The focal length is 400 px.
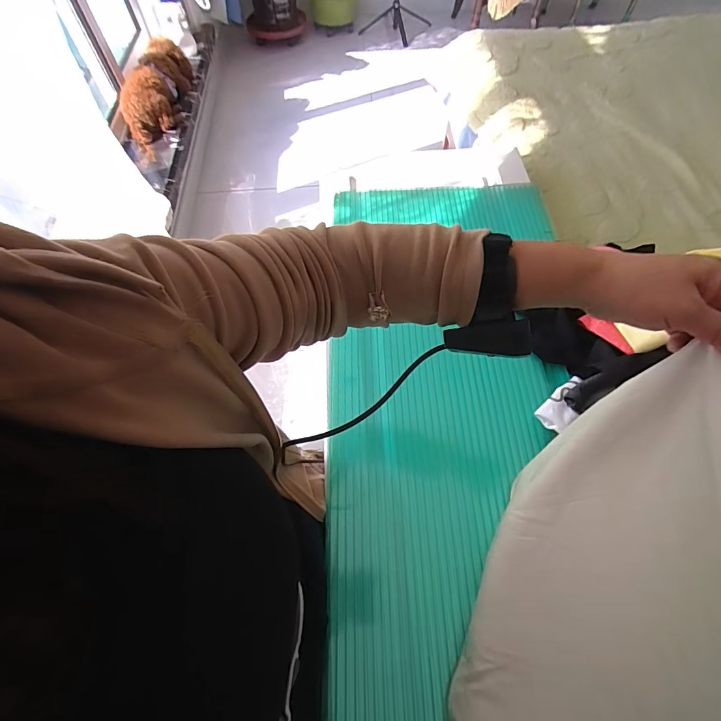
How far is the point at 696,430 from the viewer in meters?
0.292

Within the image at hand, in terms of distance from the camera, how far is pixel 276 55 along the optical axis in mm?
1918

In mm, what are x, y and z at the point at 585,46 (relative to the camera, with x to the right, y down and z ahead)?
(627, -877, 1114)

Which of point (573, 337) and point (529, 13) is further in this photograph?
point (529, 13)

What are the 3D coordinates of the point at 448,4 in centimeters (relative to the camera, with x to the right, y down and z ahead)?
(46.7, -189.9, 212.6)

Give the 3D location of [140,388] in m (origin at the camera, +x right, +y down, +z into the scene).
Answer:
(-0.119, 0.015, 0.215)

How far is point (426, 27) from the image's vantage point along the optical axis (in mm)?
2213

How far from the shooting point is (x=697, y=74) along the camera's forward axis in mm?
1052

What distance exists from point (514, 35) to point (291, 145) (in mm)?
1070

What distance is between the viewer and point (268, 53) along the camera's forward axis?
1849 mm

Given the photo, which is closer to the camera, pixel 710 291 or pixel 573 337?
pixel 710 291

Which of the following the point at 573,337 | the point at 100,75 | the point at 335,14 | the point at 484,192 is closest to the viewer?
the point at 573,337

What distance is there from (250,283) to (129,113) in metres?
1.432

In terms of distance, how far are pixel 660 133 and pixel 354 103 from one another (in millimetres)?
1390

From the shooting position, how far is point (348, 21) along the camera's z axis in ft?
6.498

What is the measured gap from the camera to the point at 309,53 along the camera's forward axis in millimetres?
2006

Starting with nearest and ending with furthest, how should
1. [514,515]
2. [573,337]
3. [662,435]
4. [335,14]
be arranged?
[662,435] → [514,515] → [573,337] → [335,14]

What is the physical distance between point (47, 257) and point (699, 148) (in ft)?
4.103

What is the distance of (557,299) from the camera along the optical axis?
0.327 meters

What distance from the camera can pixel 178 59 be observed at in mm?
1367

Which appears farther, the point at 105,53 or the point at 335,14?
the point at 335,14

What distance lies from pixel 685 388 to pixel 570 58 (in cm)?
121.8

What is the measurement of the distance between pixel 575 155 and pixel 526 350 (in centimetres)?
83.1
